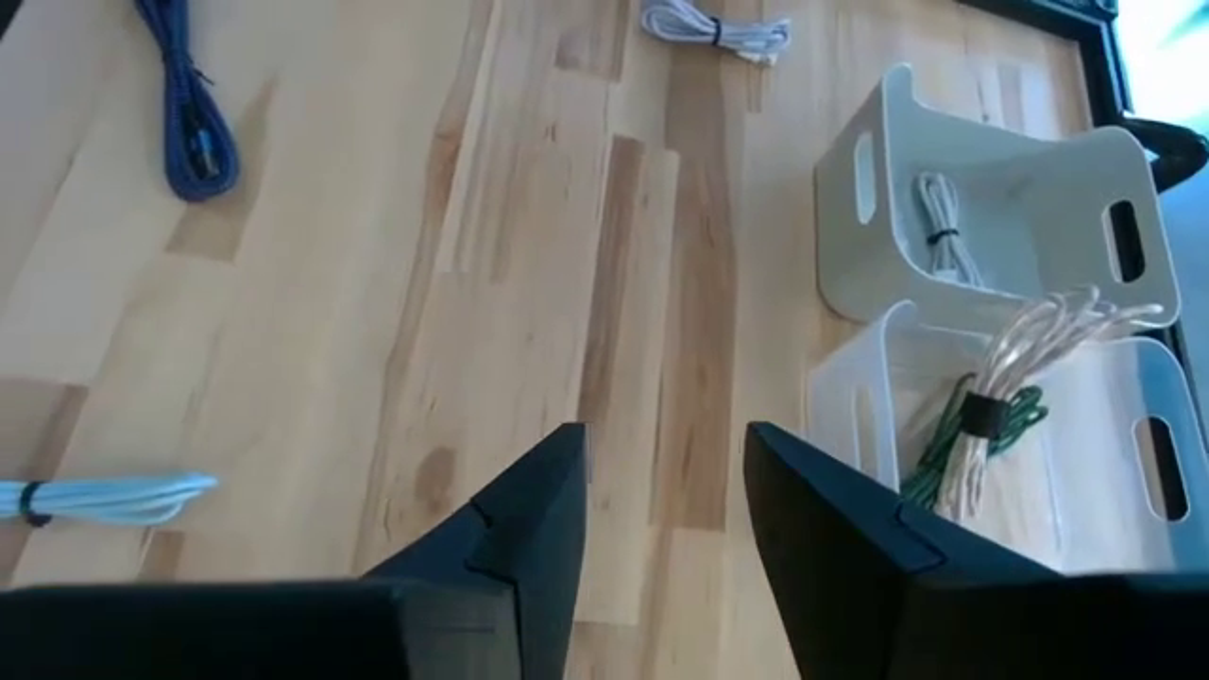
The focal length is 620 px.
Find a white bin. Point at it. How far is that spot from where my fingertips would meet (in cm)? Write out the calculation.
Where the fingertips would meet: pixel (675, 447), depth ≈ 10.9 cm
White bin: pixel (1039, 187), depth ≈ 43.7 cm
Forward = object depth − fingertip depth = 43.7 − 10.9 = 32.8 cm
Right of the fingertips ≈ 29.4 cm
Down from the fingertips ≈ -13.0 cm
Total distance = √(forward² + right² + down²) = √(32.8² + 29.4² + (-13.0)²) = 45.9 cm
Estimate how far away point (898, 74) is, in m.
0.353
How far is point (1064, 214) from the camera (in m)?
0.428
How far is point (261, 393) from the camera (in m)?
0.291
